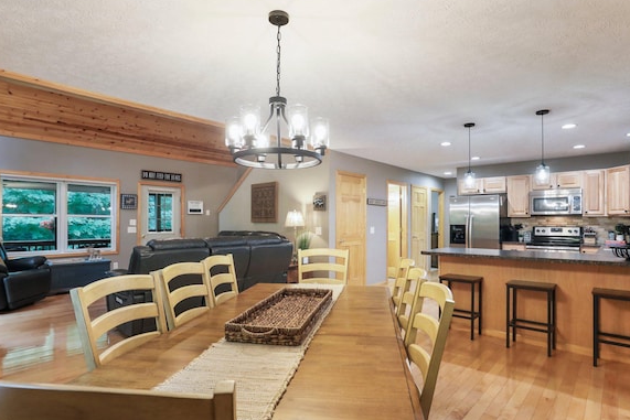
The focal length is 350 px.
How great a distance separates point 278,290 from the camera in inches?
92.2

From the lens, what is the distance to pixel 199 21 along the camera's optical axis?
220 cm

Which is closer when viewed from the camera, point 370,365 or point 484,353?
point 370,365

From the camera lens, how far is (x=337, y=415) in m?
0.89

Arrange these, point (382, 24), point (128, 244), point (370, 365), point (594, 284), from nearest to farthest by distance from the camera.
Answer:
1. point (370, 365)
2. point (382, 24)
3. point (594, 284)
4. point (128, 244)

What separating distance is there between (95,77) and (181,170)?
518cm

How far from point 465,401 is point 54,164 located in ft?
24.0

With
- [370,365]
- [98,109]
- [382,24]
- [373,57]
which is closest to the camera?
[370,365]

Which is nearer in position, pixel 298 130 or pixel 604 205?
pixel 298 130

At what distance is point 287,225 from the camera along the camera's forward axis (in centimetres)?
599

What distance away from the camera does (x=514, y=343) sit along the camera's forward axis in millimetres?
3562

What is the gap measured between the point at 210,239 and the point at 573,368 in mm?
3807

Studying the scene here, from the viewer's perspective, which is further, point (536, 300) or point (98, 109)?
point (98, 109)

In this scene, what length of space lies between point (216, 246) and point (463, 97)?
303cm

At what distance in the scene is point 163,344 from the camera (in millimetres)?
1437

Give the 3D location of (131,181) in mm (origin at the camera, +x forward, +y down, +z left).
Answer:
(7360, -587, 3774)

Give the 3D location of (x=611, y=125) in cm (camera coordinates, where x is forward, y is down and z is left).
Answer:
(430, -105, -367)

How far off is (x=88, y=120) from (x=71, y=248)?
2.53 meters

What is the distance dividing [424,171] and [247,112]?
6.75 metres

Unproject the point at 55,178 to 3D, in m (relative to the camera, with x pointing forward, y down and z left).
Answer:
(6.47, -0.57, 4.67)

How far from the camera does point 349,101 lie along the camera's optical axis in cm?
362

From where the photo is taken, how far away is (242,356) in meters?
1.30

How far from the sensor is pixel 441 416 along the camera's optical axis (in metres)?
2.22
